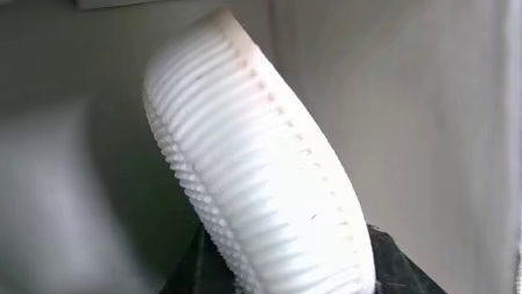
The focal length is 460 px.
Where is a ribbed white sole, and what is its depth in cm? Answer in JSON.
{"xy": [258, 170], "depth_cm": 6.0}
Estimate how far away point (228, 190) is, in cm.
6.1
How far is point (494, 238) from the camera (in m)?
0.09
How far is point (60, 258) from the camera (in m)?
0.10
